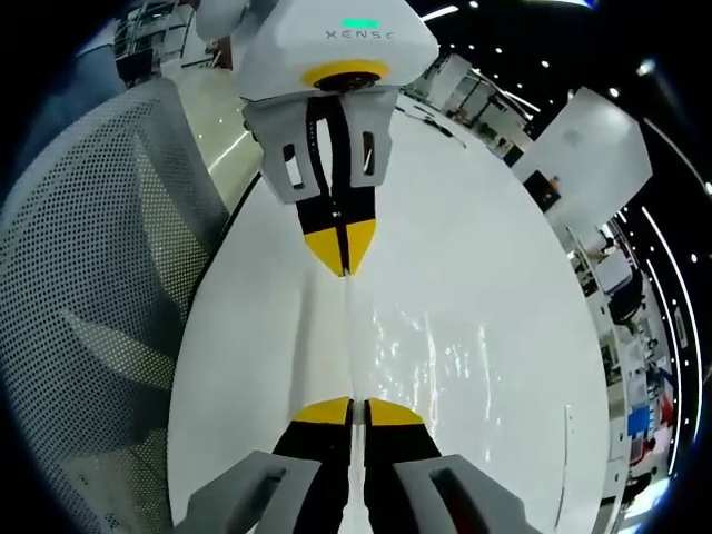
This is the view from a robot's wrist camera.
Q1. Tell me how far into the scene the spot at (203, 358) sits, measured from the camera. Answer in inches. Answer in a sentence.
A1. I'd estimate 5.6 in.

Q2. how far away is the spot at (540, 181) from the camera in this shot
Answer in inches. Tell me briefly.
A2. 61.4 in, roughly.

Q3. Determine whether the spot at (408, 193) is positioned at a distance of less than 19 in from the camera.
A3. yes

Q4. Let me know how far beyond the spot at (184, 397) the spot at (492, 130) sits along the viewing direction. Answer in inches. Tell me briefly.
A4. Estimated 138.6 in.

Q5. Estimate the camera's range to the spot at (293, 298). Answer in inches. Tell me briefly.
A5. About 7.8 in.

